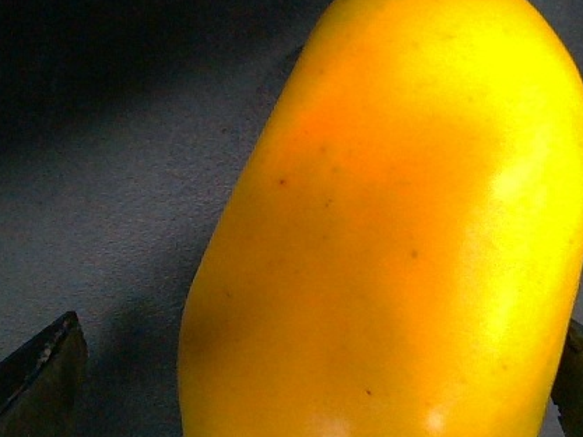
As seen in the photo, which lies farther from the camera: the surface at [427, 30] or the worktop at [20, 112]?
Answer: The worktop at [20, 112]
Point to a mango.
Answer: [396, 253]
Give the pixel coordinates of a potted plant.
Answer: There isn't a potted plant in this view.
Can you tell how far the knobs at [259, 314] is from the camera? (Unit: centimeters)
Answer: I can't see the knobs here.
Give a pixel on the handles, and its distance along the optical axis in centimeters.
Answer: I'd need a view that shows the handles, and this one doesn't.
